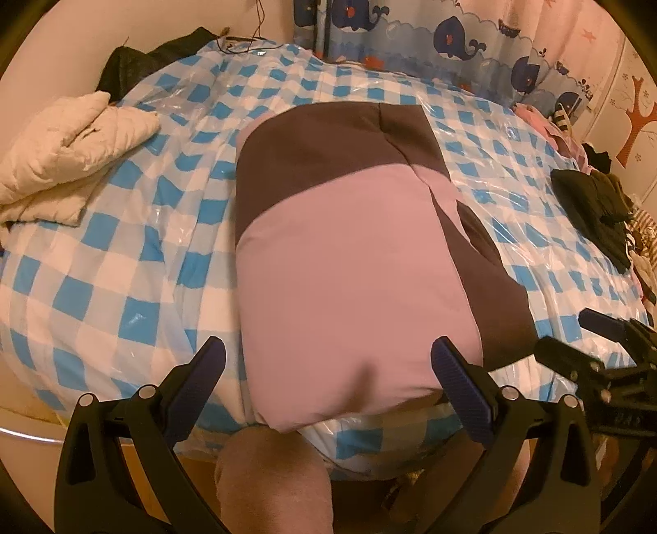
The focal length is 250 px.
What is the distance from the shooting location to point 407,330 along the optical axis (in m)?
0.167

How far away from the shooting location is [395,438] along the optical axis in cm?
25.0

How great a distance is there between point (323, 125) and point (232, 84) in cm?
56.0

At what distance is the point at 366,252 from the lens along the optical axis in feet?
0.629

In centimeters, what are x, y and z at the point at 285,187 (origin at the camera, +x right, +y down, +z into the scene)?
(-4.0, -7.9, 23.4)

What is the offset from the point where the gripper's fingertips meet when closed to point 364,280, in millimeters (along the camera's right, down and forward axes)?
(27, -26, 53)

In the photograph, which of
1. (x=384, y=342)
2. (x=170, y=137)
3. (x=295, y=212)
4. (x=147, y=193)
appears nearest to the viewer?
(x=384, y=342)

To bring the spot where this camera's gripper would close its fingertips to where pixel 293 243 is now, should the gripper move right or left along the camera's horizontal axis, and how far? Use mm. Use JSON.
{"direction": "left", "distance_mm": 27}

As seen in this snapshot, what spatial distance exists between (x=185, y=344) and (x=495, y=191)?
26.86 inches

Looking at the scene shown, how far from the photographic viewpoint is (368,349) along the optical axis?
0.165 metres

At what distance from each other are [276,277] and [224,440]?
0.216 meters

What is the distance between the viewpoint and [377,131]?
255 millimetres

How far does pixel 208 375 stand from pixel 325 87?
856mm

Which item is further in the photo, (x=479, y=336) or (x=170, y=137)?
(x=170, y=137)

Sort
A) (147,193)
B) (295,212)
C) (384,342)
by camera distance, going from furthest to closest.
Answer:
(147,193), (295,212), (384,342)

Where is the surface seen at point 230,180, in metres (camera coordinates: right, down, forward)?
(-0.176, -0.163, 0.424)

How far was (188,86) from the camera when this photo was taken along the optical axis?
0.444 m

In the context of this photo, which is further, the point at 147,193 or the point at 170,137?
the point at 170,137

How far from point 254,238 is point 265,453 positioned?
0.700ft

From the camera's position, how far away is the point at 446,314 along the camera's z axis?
0.563ft

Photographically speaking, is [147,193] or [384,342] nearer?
[384,342]

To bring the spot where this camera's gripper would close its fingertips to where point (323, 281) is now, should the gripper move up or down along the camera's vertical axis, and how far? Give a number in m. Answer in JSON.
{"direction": "up", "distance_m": 0.025}

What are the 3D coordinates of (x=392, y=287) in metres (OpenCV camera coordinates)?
(0.048, 0.014, 0.180)

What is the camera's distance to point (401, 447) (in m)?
0.252

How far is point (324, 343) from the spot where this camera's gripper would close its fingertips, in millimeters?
45

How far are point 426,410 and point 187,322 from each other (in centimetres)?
30.9

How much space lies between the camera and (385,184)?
0.705 ft
